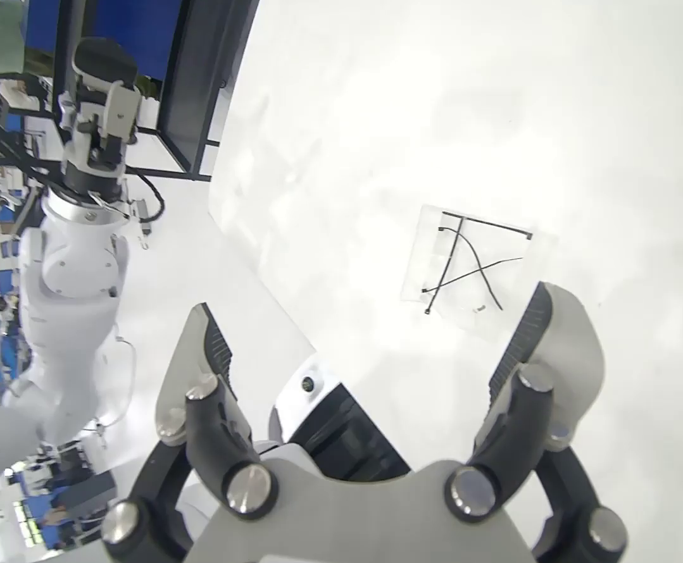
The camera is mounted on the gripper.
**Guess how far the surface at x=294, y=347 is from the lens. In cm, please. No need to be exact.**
about 148 cm

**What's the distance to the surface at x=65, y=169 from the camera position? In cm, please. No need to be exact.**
about 30 cm

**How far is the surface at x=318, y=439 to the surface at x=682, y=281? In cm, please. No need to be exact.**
about 96 cm

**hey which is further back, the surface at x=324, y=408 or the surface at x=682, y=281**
the surface at x=324, y=408

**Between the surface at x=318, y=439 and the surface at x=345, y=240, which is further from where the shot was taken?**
the surface at x=318, y=439

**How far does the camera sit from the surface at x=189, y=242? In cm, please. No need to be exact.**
about 206 cm

